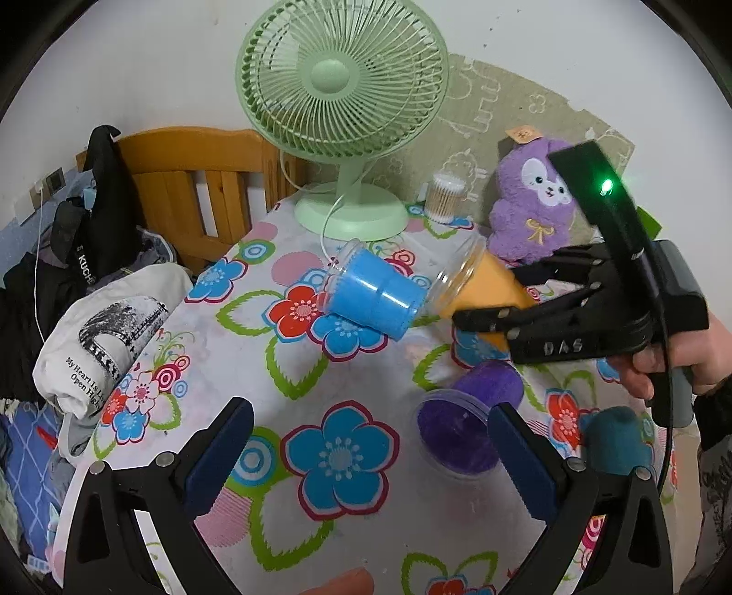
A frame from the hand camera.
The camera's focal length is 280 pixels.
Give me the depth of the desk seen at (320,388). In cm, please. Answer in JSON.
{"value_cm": 22.7}
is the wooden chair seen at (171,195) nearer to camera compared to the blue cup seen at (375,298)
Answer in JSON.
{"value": false}
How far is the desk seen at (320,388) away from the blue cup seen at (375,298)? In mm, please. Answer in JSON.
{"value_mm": 88}
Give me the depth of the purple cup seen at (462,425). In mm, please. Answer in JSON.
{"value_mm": 195}
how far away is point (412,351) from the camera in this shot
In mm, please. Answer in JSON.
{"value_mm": 264}
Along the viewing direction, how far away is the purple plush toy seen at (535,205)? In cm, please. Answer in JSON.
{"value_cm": 32.6}
